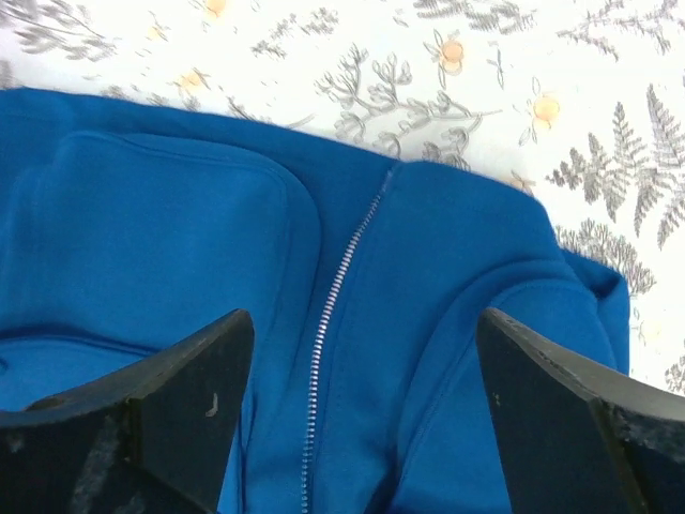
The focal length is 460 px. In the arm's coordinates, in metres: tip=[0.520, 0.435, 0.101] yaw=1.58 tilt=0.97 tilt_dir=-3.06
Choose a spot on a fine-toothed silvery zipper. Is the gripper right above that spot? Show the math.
Fine-toothed silvery zipper: pixel (329, 311)
Going straight down, the gripper lands at: (381, 315)
Error right in the image ~ -0.026 m
Error up in the image ~ 0.002 m
Image right, in the arm's axes = (cos(yaw), sin(yaw)) = (cos(1.58), sin(1.58)) = (-0.009, 1.000)
Image up, in the arm's axes = (-sin(yaw), cos(yaw)) = (-1.000, -0.009)
Move = error right * image right + error up * image up = -0.026 * (-0.009, 1.000) + 0.002 * (-1.000, -0.009) = (-0.002, -0.026) m
New position = tip + move = (0.520, 0.435) + (-0.002, -0.026) = (0.518, 0.409) m
Length of the move = sqrt((-0.002)**2 + (-0.026)**2) = 0.026 m
Lined up (within 0.02 m)? 0.026 >= 0.02, so no
